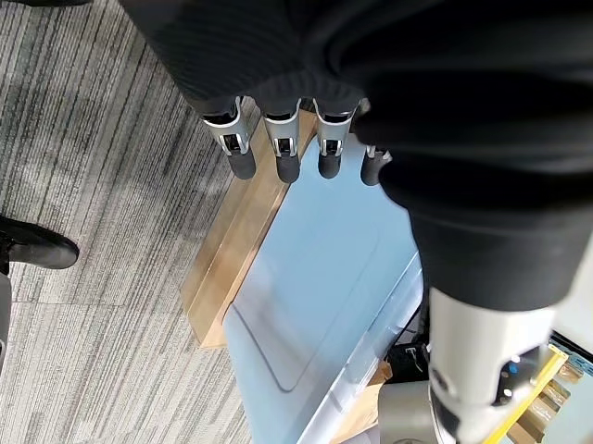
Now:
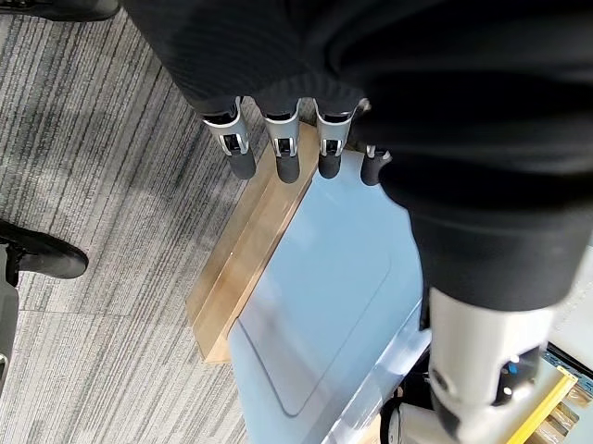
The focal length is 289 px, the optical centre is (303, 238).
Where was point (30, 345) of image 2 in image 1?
[24, 337]
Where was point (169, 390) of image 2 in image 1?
[167, 379]
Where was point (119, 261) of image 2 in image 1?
[110, 250]
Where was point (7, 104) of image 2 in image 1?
out of view
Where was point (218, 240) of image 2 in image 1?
[209, 228]
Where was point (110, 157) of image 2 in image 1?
[96, 145]
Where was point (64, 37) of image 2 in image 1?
[43, 23]
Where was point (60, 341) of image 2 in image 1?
[55, 333]
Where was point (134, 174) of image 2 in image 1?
[121, 162]
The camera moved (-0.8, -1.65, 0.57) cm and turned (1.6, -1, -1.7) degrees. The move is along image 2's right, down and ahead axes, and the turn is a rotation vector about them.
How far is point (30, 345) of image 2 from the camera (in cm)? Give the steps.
Same point in image 1: (24, 337)
Lens distortion: small
With the camera's turn undone = (24, 337) rotated by (-1.6, 1, 1.7) degrees = (28, 336)
Disparity in y = 336 − 345 = -9 px, too small to triangulate
Depth ≈ 60.5 cm
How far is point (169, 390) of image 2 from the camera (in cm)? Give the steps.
Same point in image 1: (167, 379)
Lens distortion: small
With the camera's turn undone = (167, 379) rotated by (-1.6, 1, 1.7) degrees = (167, 384)
Disparity in y = 384 − 390 = -6 px, too small to triangulate
Depth ≈ 87.7 cm
